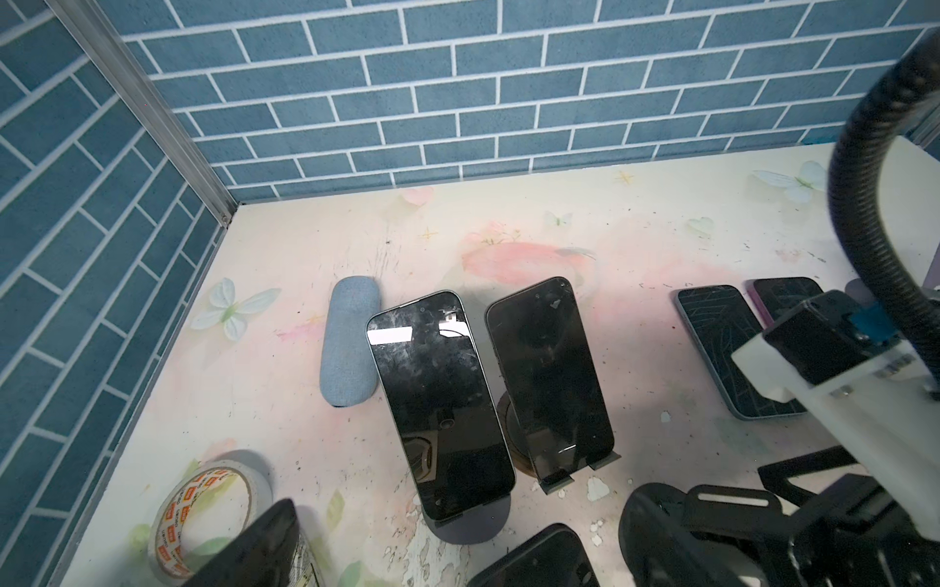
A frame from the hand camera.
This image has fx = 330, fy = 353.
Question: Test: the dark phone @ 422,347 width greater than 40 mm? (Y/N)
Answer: Y

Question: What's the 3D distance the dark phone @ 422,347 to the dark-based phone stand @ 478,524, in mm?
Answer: 165 mm

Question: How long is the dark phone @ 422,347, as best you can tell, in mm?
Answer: 144 mm

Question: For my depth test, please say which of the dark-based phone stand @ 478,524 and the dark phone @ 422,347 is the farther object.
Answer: The dark-based phone stand

